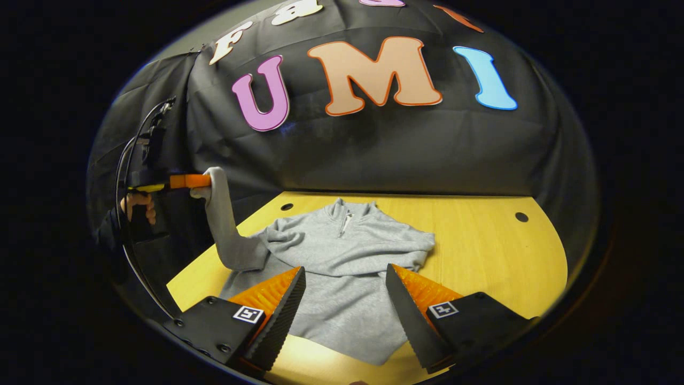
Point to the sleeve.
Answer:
[222, 224]

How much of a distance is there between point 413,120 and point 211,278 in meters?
0.777

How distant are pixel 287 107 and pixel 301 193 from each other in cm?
40.6

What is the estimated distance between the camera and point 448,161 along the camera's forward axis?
0.434 metres

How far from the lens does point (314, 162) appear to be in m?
0.600

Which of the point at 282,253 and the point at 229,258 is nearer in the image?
the point at 229,258

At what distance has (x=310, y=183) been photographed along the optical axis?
0.661 metres

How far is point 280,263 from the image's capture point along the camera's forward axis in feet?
1.163

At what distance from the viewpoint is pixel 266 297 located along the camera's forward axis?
8.8 centimetres

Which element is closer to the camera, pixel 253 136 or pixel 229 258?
pixel 229 258

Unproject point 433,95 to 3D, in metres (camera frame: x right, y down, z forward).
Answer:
(0.250, -0.319, 0.347)

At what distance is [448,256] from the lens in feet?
0.999

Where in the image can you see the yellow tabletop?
(491, 251)

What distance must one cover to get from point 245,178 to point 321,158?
1.248 feet

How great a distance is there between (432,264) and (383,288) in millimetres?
122

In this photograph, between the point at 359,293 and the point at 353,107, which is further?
the point at 353,107

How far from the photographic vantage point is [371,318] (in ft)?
0.697

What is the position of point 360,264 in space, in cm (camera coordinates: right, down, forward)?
(3.4, 14.4, 29.8)

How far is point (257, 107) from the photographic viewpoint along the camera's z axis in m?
0.495
